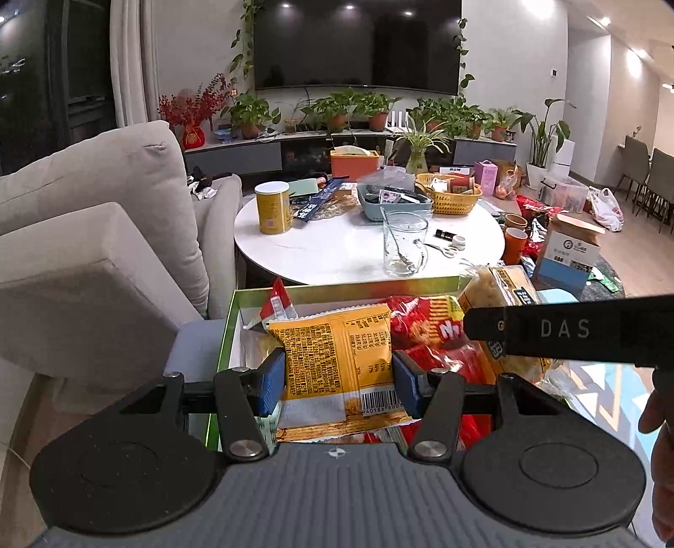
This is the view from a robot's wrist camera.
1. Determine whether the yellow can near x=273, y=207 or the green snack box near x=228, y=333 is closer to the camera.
green snack box
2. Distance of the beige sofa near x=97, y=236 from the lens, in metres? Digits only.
0.240
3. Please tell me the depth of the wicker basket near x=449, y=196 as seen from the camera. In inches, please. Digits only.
32.4
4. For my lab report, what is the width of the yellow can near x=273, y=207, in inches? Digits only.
3.2
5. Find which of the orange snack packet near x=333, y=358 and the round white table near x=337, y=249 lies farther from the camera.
round white table
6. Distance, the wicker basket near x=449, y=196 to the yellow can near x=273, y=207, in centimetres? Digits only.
47.8
